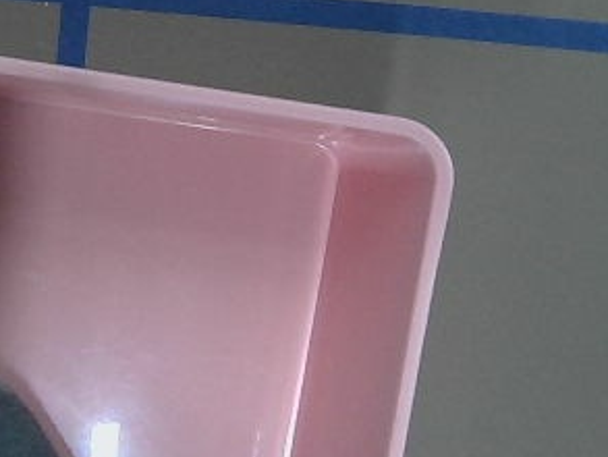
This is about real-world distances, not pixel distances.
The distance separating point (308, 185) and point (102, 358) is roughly 9.7 centimetres.
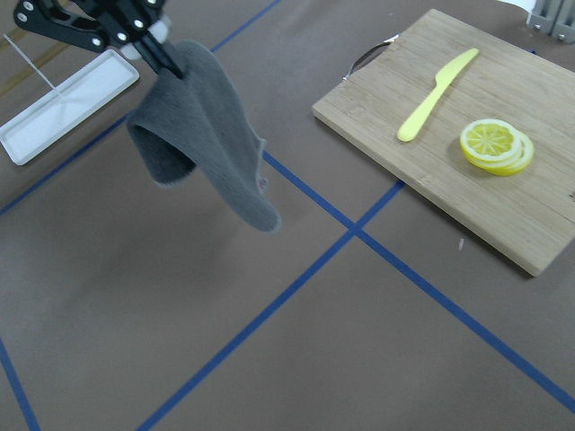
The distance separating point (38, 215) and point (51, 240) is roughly 5.6 centimetres.
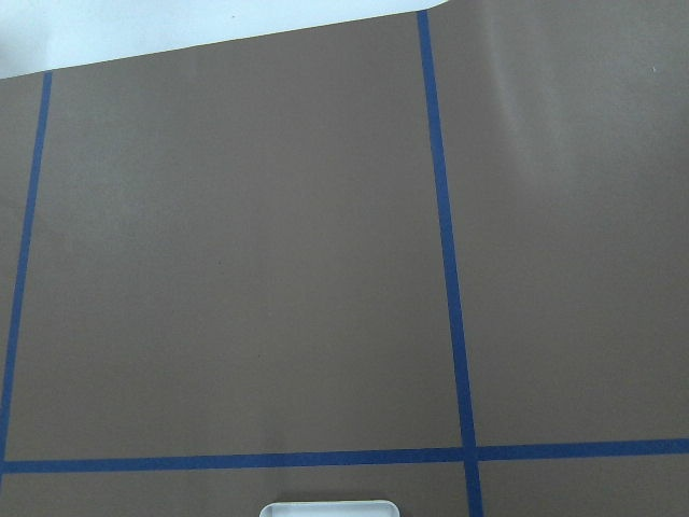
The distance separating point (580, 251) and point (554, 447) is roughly 15.1 centimetres.
